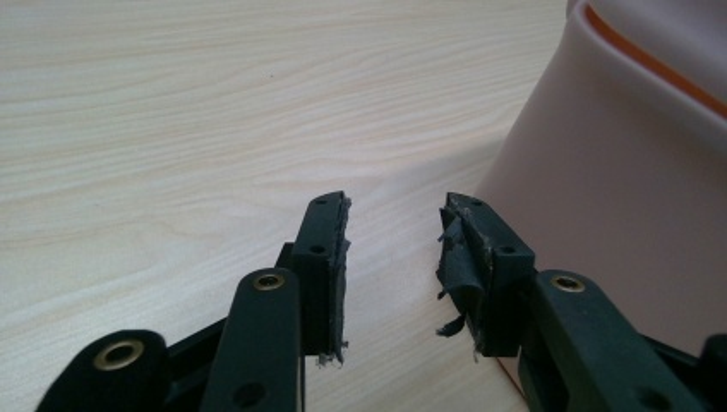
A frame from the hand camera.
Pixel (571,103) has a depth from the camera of 11 cm.
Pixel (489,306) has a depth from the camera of 8 cm.
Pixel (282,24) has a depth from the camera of 32 cm.
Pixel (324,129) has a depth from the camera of 24 cm.
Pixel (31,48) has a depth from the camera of 25 cm.
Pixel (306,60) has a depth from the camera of 29 cm.
